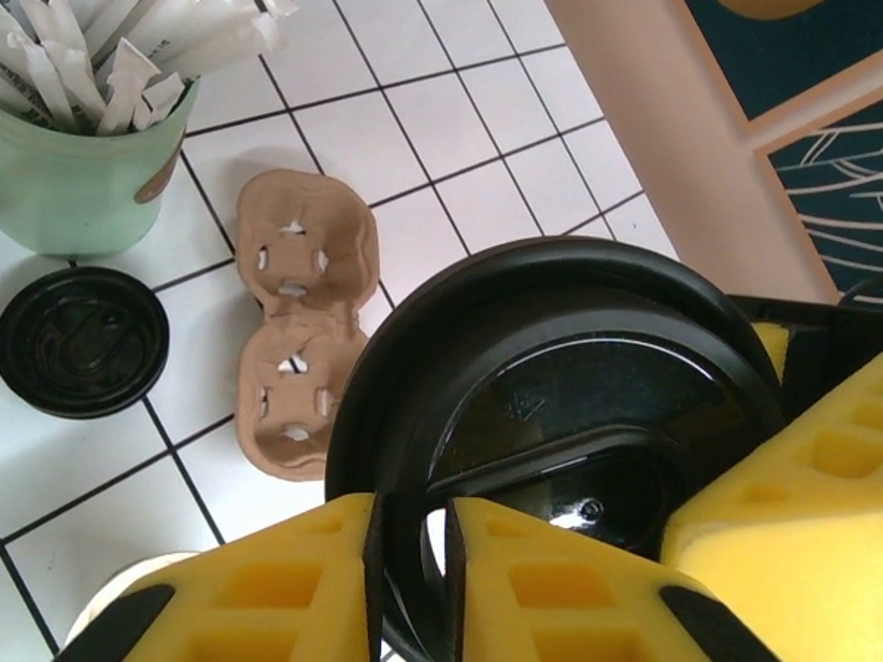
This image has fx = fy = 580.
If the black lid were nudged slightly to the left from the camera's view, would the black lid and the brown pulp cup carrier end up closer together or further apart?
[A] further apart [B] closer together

[B]

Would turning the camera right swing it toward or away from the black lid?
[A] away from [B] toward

[B]

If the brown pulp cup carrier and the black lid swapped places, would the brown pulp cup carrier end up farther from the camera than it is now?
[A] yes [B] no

[B]

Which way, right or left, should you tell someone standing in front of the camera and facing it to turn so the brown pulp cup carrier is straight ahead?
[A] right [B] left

[A]

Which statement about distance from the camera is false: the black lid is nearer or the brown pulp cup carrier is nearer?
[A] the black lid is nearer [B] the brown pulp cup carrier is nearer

[B]

